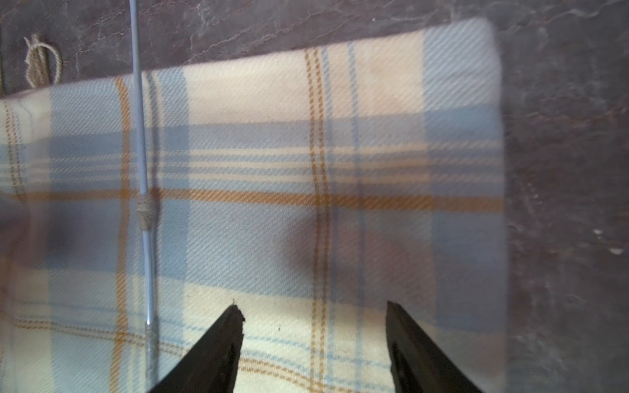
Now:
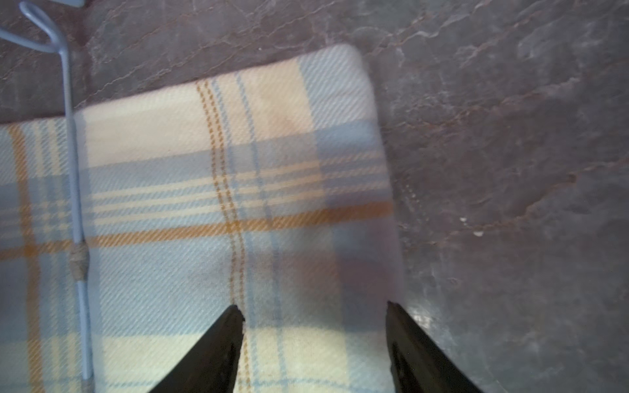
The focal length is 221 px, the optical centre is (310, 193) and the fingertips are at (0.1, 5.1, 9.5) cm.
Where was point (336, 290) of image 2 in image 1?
[432, 281]
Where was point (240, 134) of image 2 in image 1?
[342, 108]
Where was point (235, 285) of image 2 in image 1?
[320, 257]
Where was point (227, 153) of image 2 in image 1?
[326, 125]
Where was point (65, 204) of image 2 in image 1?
[164, 155]
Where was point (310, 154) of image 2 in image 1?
[417, 136]
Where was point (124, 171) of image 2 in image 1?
[223, 131]
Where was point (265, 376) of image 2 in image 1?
[340, 352]
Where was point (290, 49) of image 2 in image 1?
[408, 22]
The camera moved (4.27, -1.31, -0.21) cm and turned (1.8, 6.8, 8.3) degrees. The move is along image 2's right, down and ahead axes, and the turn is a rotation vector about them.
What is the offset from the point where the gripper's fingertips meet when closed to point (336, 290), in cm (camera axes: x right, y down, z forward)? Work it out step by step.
Same point in image 1: (432, 281)
Lens distortion: small
Without the rotation = (432, 281) rotated by (-1.8, -6.8, -8.3) degrees = (412, 268)
Disparity in x = 412 - 336 = 76 px
Pixels from centre = 412 - 310 = 102 px
Depth = (focal length × move right - pixels from centre × move ahead) / disparity = (221 × 4.27 - 102 × (-0.21)) / 76 = (943.67 - (-21.42)) / 76 = 965.09 / 76 = 12.7 cm
Right of the camera ≈ 1.5 cm
Down from the camera ≈ 5.2 cm
From the fingertips = (right, down, depth) - fingertips = (1.5, 5.2, 12.7) - (0.1, 5.1, 9.5) = (1.4, 0.1, 3.2) cm
Between the fingers? no
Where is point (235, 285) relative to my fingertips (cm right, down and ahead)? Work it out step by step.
Same point in image 1: (320, 257)
Lens distortion: small
Without the rotation = (320, 257) rotated by (-1.8, -6.8, -8.3) degrees = (304, 264)
Disparity in x = 304 - 235 = 69 px
Pixels from centre = 304 - 310 = -6 px
Depth = (focal length × move right - pixels from centre × move ahead) / disparity = (221 × 4.27 - (-6) × (-0.21)) / 69 = (943.67 - 1.26) / 69 = 942.41 / 69 = 13.7 cm
Right of the camera ≈ -4.6 cm
Down from the camera ≈ 5.4 cm
From the fingertips = (right, down, depth) - fingertips = (-4.6, 5.4, 13.7) - (0.1, 5.1, 9.5) = (-4.7, 0.3, 4.2) cm
Between the fingers? no
